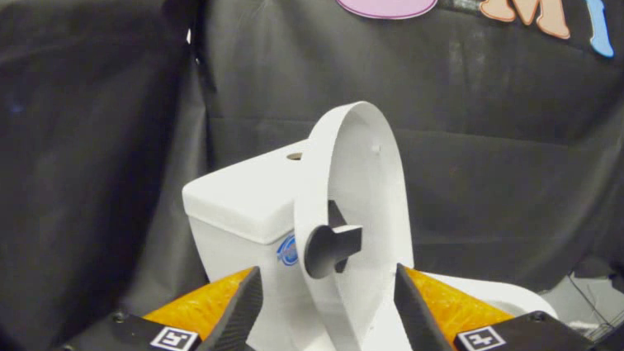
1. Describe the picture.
A white toilet with its seat or lid raised and a black piece attached to it stands before a black sheet, with two gripper fingers in the foreground.
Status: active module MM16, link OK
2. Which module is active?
Module MM16
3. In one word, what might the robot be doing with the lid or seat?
Lowering
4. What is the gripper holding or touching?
It doesn't appear to be gripping anything, though its fingers are on either side of a raised white lid.
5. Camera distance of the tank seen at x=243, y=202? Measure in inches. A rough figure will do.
~9 in
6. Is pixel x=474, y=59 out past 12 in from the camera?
Yes
